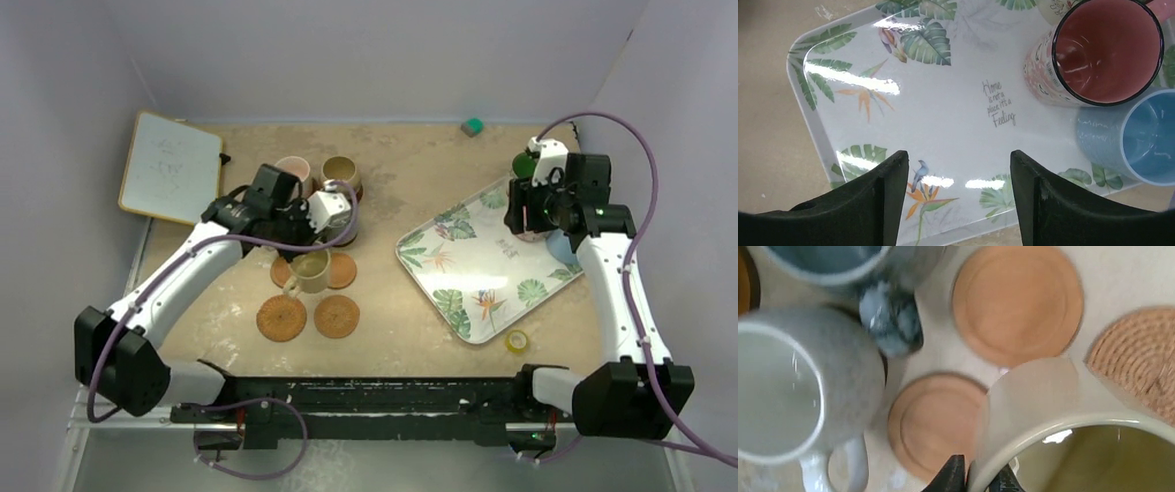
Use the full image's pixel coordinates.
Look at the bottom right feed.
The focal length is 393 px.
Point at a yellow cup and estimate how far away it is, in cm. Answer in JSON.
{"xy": [1107, 486], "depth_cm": 18.8}
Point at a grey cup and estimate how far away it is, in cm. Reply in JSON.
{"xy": [774, 385], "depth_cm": 26.2}
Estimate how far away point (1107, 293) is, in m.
0.267
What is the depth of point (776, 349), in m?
0.257
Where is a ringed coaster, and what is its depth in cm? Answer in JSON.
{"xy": [936, 424], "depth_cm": 29.5}
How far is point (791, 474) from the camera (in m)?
0.324
